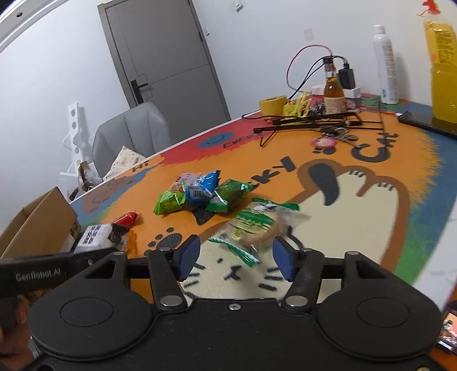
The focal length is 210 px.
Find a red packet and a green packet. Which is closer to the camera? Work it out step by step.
Red packet: pixel (127, 219), depth: about 28.9 cm
Green packet: pixel (230, 192), depth: about 24.5 cm
Depths: 24.5 < 28.9
Answer: green packet
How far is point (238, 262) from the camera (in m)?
0.19
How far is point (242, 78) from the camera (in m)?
1.44
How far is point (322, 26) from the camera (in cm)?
60.8
